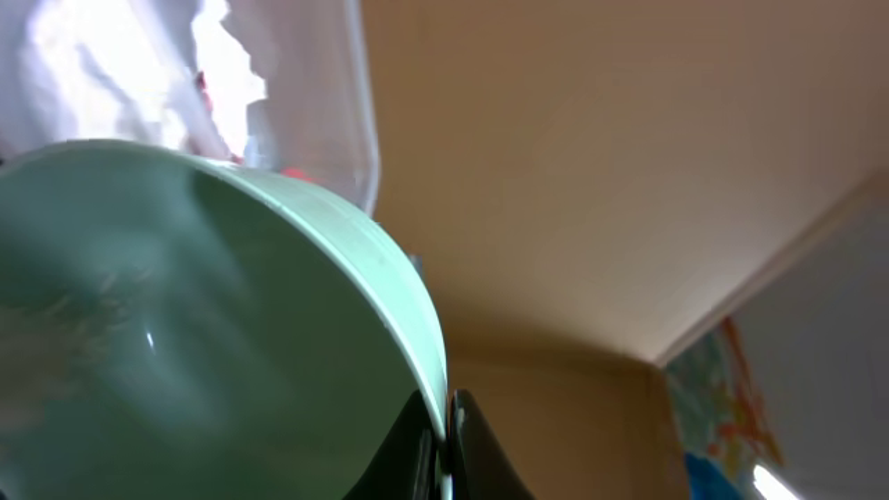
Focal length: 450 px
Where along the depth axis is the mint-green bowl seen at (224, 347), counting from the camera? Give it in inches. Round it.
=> 6 inches
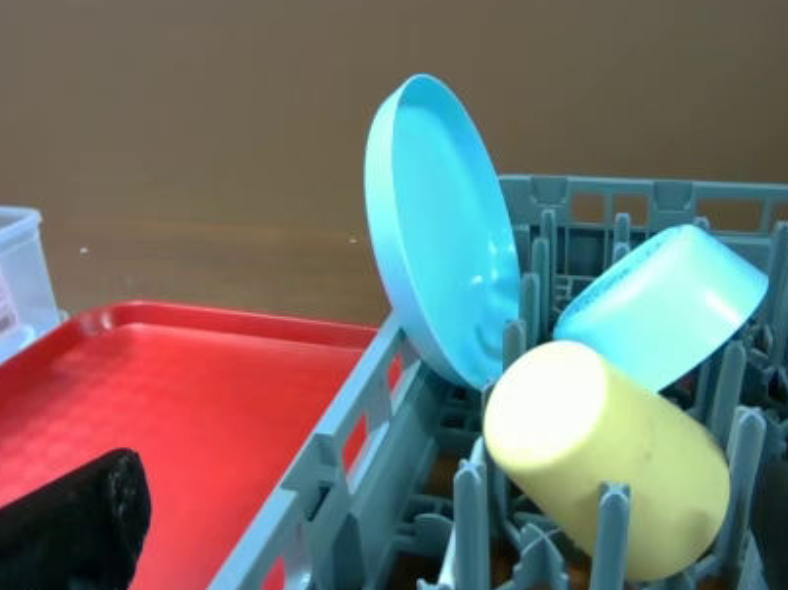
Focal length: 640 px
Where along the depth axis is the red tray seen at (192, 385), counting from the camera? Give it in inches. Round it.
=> 17 inches
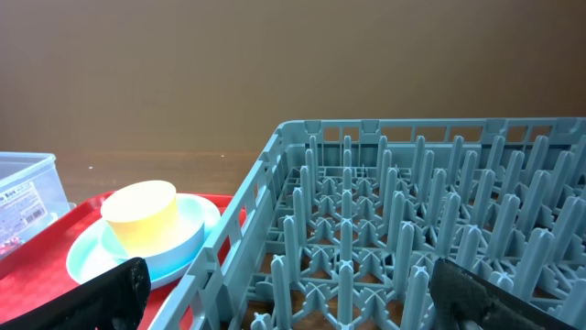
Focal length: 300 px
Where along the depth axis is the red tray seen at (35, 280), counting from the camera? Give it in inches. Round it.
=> 14 inches
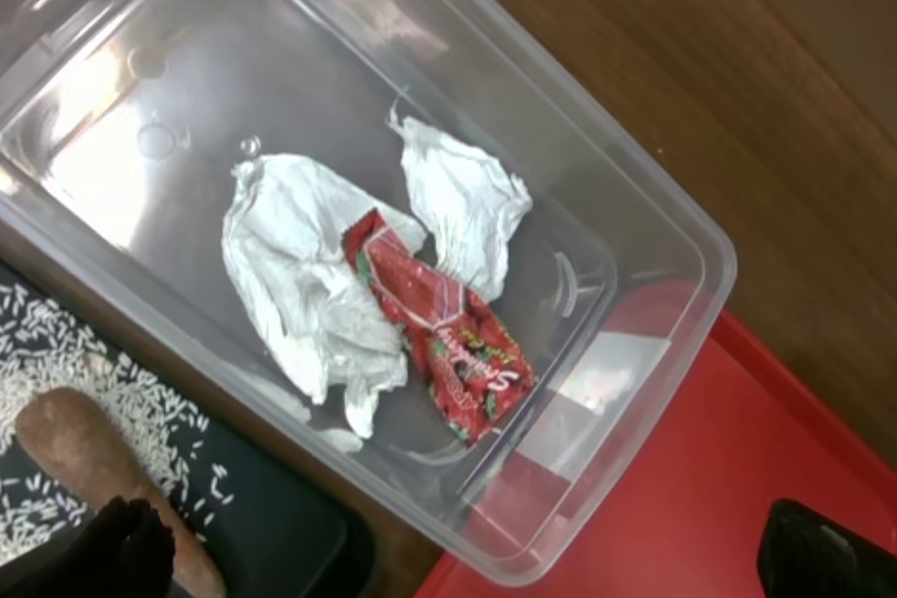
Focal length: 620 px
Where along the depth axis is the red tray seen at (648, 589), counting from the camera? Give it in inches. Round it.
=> 15 inches
